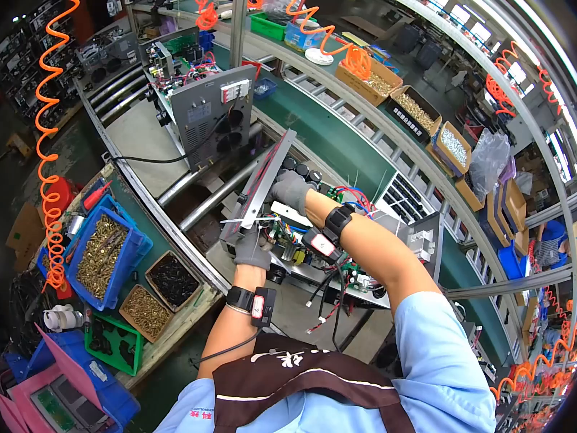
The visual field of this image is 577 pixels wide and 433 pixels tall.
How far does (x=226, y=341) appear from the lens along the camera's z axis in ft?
1.063

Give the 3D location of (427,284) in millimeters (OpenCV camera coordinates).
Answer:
(202, 95, 264)

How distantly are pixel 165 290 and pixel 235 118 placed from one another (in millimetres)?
647

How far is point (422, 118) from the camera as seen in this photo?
64.0 cm

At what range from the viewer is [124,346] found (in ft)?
1.776

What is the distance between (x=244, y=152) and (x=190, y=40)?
1.029 metres

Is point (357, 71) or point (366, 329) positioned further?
point (366, 329)

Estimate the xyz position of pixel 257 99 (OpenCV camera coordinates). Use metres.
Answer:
(-0.161, -0.630, 1.072)

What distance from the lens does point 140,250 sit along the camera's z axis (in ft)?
2.059

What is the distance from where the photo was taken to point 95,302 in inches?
18.05

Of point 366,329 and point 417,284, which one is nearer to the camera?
point 417,284

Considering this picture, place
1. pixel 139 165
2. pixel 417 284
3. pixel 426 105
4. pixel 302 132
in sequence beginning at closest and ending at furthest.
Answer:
pixel 417 284 < pixel 426 105 < pixel 139 165 < pixel 302 132

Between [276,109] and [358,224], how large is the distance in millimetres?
934

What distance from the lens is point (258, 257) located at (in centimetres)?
40.5

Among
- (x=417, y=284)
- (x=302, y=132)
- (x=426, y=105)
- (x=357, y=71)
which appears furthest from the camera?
(x=302, y=132)

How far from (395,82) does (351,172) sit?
19.29 inches

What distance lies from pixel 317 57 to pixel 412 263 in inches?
28.89

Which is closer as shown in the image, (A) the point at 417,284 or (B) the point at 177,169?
(A) the point at 417,284

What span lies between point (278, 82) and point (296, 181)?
1.006m

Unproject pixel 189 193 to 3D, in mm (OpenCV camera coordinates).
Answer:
(-673, -162, 1407)

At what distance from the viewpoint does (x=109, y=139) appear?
0.794m

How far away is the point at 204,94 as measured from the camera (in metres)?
0.520

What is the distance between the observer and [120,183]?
72.4 centimetres
